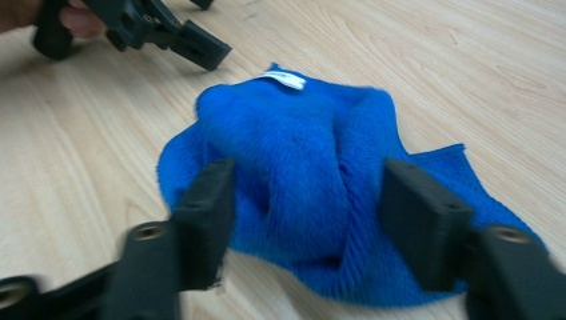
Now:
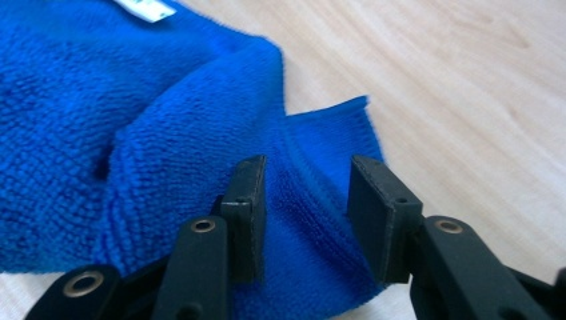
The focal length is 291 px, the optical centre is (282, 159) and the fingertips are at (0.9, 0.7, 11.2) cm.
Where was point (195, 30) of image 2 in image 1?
[315, 90]
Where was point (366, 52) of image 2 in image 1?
[450, 110]
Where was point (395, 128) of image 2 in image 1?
[486, 168]
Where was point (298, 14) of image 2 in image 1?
[391, 81]
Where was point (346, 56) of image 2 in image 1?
[435, 113]
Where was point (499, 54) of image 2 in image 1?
[558, 112]
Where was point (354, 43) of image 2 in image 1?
[439, 103]
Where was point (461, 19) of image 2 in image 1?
[520, 85]
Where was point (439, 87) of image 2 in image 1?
[514, 137]
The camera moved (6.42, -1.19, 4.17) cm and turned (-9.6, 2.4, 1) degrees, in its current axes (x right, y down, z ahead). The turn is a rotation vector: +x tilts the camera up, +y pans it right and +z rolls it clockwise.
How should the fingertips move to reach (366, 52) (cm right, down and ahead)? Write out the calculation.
In image 1: (450, 110)
Lens distortion: small
Without the rotation = (450, 110) rotated by (9.6, -2.4, -1) degrees = (440, 57)
Shift in x = 440 - 366 = 74 px
Pixels from centre = 440 - 282 = 158 px
Depth = (focal length · move right - pixels from centre · move ahead) / shift = (291 · 6.42 - 158 · 4.17) / 74 = (1868.22 - 658.86) / 74 = 1209.36 / 74 = 16.3 cm
Right of the camera = (x - centre x) · depth / focal length = (366 - 282) · 16.3 / 291 = 4.7 cm
Down from the camera = (y - centre y) · depth / focal length = (52 - 159) · 16.3 / 291 = -6.0 cm
Offset = (right, down, depth) - fingertips = (4.7, -6.0, 16.3) - (0.9, 0.7, 11.2) = (3.8, -6.7, 5.1) cm
Would closing now pinch that exact spot? no
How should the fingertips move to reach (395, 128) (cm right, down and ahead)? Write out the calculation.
In image 1: (486, 168)
Lens distortion: small
Without the rotation = (486, 168) rotated by (9.6, -2.4, -1) degrees = (470, 116)
Shift in x = 470 - 395 = 75 px
Pixels from centre = 470 - 282 = 188 px
Depth = (focal length · move right - pixels from centre · move ahead) / shift = (291 · 6.42 - 188 · 4.17) / 75 = (1868.22 - 783.96) / 75 = 1084.26 / 75 = 14.5 cm
Right of the camera = (x - centre x) · depth / focal length = (395 - 282) · 14.5 / 291 = 5.6 cm
Down from the camera = (y - centre y) · depth / focal length = (128 - 159) · 14.5 / 291 = -1.5 cm
Offset = (right, down, depth) - fingertips = (5.6, -1.5, 14.5) - (0.9, 0.7, 11.2) = (4.7, -2.2, 3.3) cm
Would closing now pinch that exact spot? no
